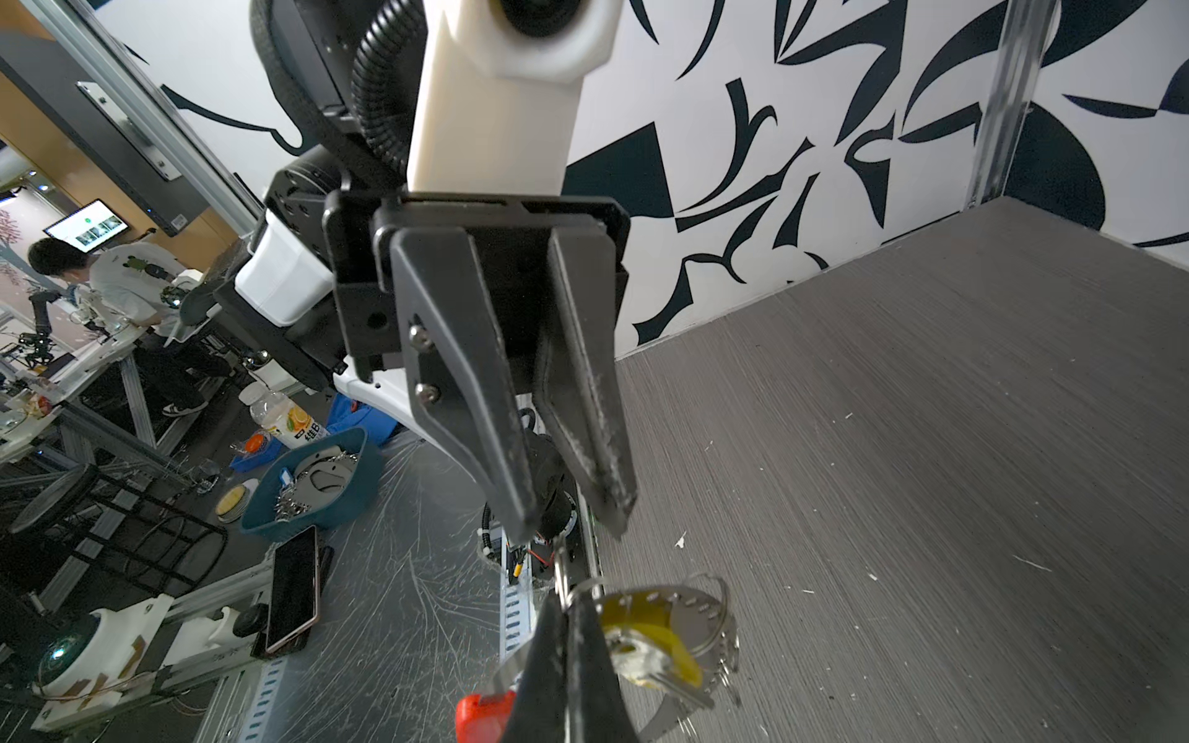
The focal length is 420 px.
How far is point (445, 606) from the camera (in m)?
0.54
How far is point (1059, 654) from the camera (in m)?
0.31
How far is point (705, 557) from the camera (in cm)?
45.6
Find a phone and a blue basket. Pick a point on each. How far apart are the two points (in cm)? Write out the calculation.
Phone: at (295, 607), depth: about 60.3 cm
Blue basket: at (257, 522), depth: about 73.5 cm
Gap across the image: about 16.8 cm
Depth gap = 73.5 - 60.3 = 13.2 cm
Distance = sqrt(gap across the image^2 + depth gap^2) = sqrt(16.8^2 + 13.2^2) = 21.4 cm
